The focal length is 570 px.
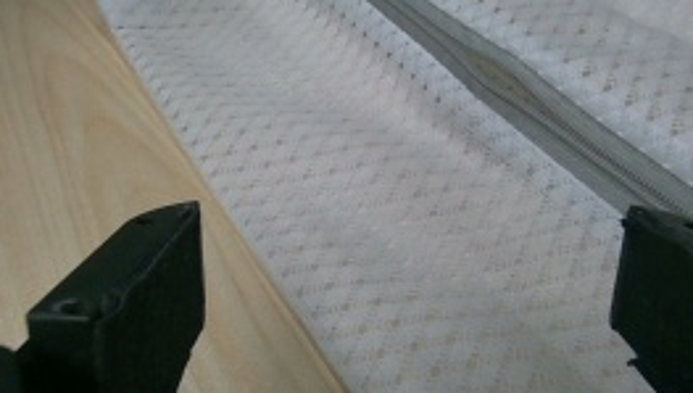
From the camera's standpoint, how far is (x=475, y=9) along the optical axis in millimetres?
169

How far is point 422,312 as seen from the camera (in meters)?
0.131

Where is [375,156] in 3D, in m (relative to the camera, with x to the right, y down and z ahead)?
(0.008, -0.011, 0.159)

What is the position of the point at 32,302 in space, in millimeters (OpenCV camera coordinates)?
(-80, 27, 146)

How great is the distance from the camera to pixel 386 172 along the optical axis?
0.156 meters

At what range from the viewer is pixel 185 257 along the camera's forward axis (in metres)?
0.085

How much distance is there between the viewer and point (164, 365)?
0.078 meters

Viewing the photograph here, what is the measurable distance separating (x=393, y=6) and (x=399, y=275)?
0.303 feet

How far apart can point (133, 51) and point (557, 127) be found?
0.473ft

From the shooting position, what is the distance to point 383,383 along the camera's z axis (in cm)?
12.3

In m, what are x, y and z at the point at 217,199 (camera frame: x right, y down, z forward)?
(-0.035, 0.001, 0.158)

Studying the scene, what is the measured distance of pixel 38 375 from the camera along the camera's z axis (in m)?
0.062

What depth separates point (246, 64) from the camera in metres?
0.192

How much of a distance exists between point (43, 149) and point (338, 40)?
0.100 metres

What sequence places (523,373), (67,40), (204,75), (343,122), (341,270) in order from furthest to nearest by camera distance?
1. (67,40)
2. (204,75)
3. (343,122)
4. (341,270)
5. (523,373)

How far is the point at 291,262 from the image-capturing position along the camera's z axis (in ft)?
0.470

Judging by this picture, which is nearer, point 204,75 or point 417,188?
point 417,188

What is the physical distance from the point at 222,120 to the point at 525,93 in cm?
8.9

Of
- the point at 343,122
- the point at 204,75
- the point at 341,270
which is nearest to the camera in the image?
the point at 341,270

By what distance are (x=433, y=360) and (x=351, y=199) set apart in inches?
1.89

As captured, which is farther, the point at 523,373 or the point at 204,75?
the point at 204,75

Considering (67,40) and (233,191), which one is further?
(67,40)

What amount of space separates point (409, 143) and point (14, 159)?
0.399ft
